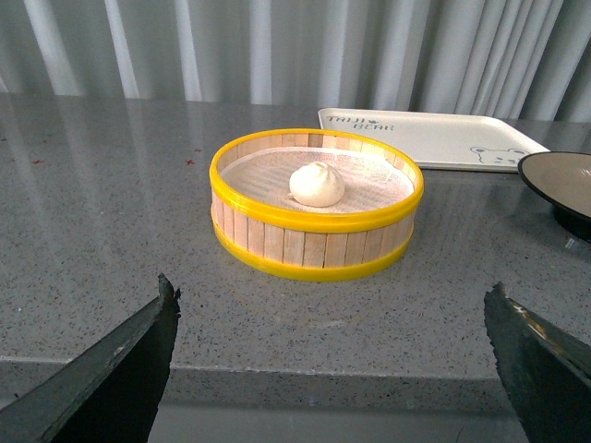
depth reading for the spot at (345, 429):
26.8 cm.
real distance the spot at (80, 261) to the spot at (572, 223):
50.9 cm.
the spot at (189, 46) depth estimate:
74.0 cm.
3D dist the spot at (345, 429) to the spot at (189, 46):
74.1 cm.
